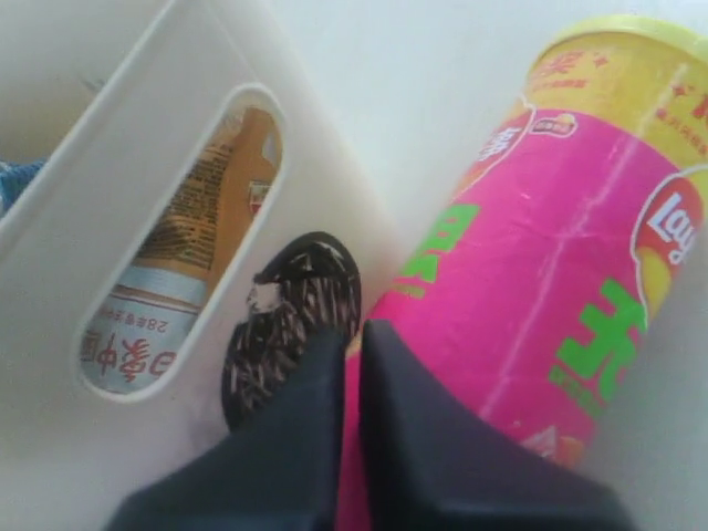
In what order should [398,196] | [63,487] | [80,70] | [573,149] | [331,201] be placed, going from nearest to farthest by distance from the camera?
[63,487]
[573,149]
[331,201]
[398,196]
[80,70]

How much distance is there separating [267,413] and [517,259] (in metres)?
0.071

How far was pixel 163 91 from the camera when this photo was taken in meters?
0.105

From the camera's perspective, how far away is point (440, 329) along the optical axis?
0.405 feet

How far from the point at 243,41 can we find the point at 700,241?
0.152 m

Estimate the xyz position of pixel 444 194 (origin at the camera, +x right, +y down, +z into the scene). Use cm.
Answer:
(3.9, -2.0, 23.1)

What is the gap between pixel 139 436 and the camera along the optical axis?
121 mm

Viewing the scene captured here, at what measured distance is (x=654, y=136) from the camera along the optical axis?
134 millimetres

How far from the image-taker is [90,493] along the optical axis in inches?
4.53

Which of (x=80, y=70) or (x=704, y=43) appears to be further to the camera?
(x=80, y=70)

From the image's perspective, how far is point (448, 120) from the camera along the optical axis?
256 mm

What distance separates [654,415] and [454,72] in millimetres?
182

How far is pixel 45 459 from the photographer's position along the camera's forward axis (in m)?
0.106

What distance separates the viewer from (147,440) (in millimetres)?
123

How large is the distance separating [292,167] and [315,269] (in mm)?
32

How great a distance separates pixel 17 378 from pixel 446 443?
2.97 inches

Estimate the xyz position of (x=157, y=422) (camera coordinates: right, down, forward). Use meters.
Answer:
(-0.044, 0.041, 0.123)

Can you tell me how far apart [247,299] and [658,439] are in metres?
0.118

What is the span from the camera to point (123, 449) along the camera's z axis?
0.119 m

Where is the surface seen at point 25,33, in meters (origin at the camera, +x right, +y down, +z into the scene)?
(-0.155, -0.099, 0.262)

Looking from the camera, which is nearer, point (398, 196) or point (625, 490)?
point (625, 490)

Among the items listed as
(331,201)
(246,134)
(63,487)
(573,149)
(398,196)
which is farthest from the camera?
(398,196)

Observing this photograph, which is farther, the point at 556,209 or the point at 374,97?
the point at 374,97
